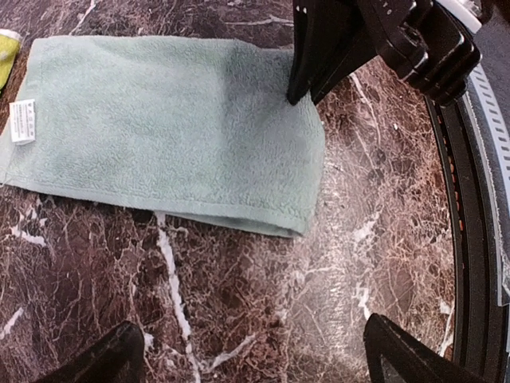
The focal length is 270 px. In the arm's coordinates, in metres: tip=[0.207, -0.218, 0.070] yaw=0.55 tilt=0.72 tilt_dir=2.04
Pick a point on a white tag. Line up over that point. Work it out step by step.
White tag: at (21, 111)
Going straight down, the gripper lands at: (247, 314)
Error right in the picture ≈ -0.156 m
Error up in the picture ≈ 0.120 m
Picture right, in the arm's axes = (cos(yaw), sin(yaw)) = (cos(0.55), sin(0.55)) = (0.853, 0.523)
Picture up, in the arm's axes = (-sin(yaw), cos(yaw)) = (-0.523, 0.853)
Move = error right * picture right + error up * picture up = -0.156 * (0.853, 0.523) + 0.120 * (-0.523, 0.853) = (-0.196, 0.021) m
New position = tip + move = (0.207, -0.218) + (-0.196, 0.021) = (0.011, -0.197) m
Distance to move = sqrt((-0.196)^2 + 0.021^2) = 0.197 m
Lined up before the move (within 0.02 m)? 0.197 >= 0.02, so no
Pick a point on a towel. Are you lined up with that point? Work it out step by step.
Towel: at (181, 127)
Going straight down, the gripper lands at: (247, 314)
Error right in the picture ≈ -0.040 m
Error up in the picture ≈ 0.110 m
Picture right, in the arm's axes = (cos(yaw), sin(yaw)) = (cos(0.55), sin(0.55)) = (0.853, 0.523)
Picture up, in the arm's axes = (-sin(yaw), cos(yaw)) = (-0.523, 0.853)
Move = error right * picture right + error up * picture up = -0.040 * (0.853, 0.523) + 0.110 * (-0.523, 0.853) = (-0.092, 0.073) m
New position = tip + move = (0.207, -0.218) + (-0.092, 0.073) = (0.115, -0.145) m
Distance to move = sqrt((-0.092)^2 + 0.073^2) = 0.117 m
Lined up (within 0.02 m)? 0.117 >= 0.02, so no
